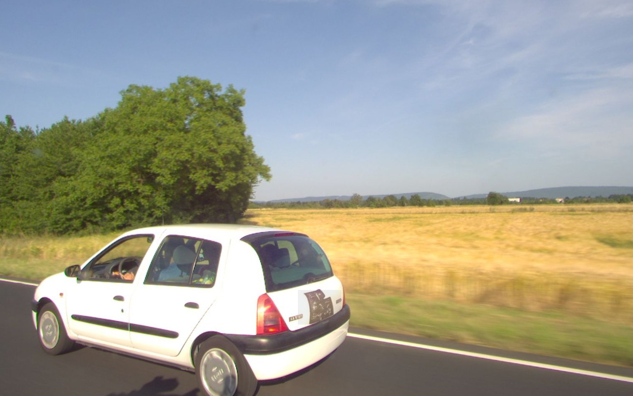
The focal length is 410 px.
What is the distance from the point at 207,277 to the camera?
11.2 feet

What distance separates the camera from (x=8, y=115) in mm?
38411

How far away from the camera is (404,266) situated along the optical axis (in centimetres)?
943

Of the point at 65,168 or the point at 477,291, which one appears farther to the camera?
the point at 65,168

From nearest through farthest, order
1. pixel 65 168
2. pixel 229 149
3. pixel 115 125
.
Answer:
1. pixel 229 149
2. pixel 115 125
3. pixel 65 168

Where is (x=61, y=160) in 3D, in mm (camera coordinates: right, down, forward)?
(-19617, -2774, 30515)

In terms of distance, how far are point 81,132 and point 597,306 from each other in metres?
37.2

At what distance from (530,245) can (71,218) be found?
30034 mm

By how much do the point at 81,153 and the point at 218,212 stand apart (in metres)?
12.1

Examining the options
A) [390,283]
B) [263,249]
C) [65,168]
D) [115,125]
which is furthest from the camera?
[65,168]

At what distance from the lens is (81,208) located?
1057 inches

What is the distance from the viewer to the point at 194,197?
33.1m

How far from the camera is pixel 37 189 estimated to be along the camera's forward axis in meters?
30.9

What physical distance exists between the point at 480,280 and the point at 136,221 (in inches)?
988

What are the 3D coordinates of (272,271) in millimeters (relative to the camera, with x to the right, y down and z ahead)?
(-444, 705, 4035)

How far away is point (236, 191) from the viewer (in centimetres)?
3322

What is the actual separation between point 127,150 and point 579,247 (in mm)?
24737

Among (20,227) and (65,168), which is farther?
(65,168)

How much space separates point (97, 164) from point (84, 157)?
18.9ft

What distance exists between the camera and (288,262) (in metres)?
3.00

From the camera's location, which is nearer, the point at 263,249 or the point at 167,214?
the point at 263,249

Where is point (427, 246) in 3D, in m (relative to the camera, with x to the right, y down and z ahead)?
(4.29, 1.81, 16.11)

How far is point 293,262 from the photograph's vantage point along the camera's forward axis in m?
2.99
